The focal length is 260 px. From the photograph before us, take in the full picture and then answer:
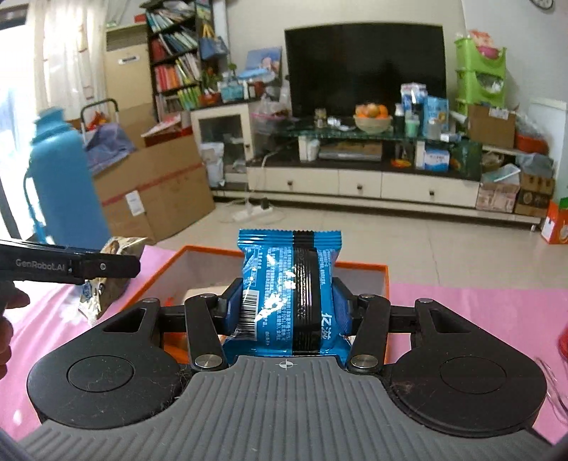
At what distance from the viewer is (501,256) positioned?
3.319 ft

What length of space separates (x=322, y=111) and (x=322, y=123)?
0.078 m

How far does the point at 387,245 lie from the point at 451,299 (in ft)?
2.938

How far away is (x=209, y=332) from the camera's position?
0.228 feet

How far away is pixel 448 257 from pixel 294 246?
1.209 metres

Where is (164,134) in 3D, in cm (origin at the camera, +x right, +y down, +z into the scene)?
(-85.9, -60.5, 160.0)

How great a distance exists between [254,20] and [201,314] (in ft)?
7.789

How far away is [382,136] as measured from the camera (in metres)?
1.348

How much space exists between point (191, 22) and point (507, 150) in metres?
2.417

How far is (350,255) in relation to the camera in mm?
1182

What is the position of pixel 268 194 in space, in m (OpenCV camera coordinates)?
(-0.133, -0.174, 1.636)

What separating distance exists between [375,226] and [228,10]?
213.5 centimetres

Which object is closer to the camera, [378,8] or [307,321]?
[307,321]

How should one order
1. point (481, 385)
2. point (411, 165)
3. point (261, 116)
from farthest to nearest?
point (261, 116)
point (411, 165)
point (481, 385)

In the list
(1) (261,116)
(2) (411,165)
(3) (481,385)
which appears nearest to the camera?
(3) (481,385)

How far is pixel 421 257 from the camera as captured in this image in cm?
110.9

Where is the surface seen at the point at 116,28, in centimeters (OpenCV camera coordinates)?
(-155.3, -174.3, 148.9)

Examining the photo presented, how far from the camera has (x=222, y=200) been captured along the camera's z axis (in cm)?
182.5

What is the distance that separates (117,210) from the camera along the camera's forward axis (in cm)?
124.0

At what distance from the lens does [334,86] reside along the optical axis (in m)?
1.512

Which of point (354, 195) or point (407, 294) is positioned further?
point (354, 195)

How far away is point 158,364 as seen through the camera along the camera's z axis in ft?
0.170

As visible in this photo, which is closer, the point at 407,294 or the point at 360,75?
the point at 407,294
